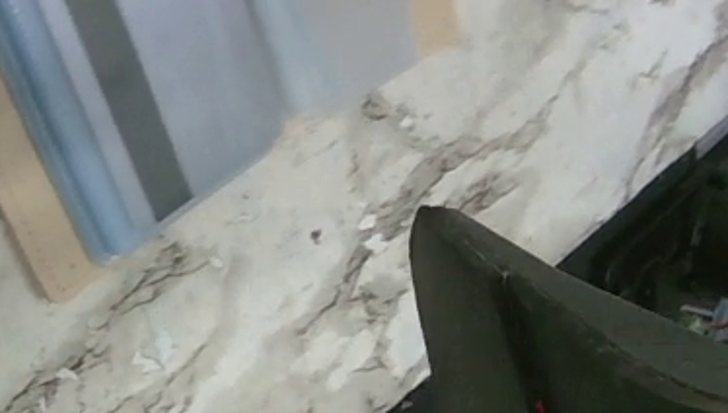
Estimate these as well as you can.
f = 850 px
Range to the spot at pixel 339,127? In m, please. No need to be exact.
0.28 metres.

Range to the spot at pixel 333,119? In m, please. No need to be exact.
0.28 metres.

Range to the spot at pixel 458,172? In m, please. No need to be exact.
0.34 metres.

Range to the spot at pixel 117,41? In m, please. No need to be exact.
0.19 metres.

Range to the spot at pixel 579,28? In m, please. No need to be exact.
0.37 metres.

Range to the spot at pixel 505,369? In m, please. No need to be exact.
0.11 metres.

